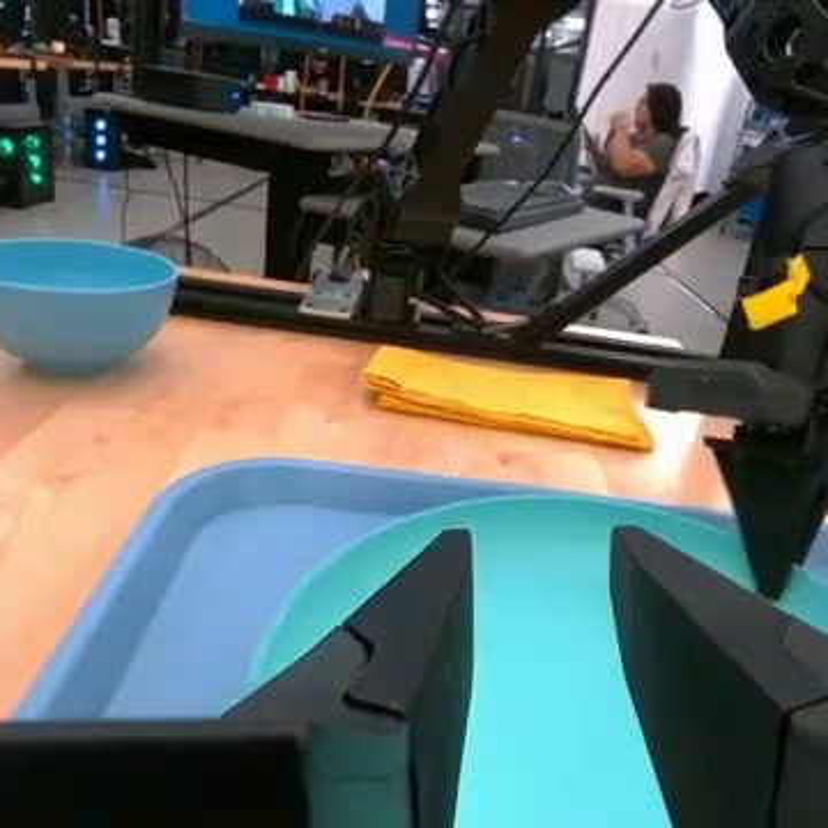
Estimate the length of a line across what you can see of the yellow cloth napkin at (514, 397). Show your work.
True size: about 23.5 cm
Edges: (364, 374), (639, 416)
Apparent size = sqrt((639 - 364)^2 + (416 - 374)^2) = 278 px
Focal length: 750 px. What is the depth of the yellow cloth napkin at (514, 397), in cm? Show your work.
Depth = focal length * true size / apparent size = 750 * 23.5 / 278 = 63.4 cm
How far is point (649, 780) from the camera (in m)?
0.28
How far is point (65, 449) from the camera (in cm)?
45.4
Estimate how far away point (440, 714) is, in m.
0.07
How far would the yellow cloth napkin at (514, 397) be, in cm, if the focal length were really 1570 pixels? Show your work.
Depth = focal length * true size / apparent size = 1570 * 23.5 / 278 = 132.7 cm
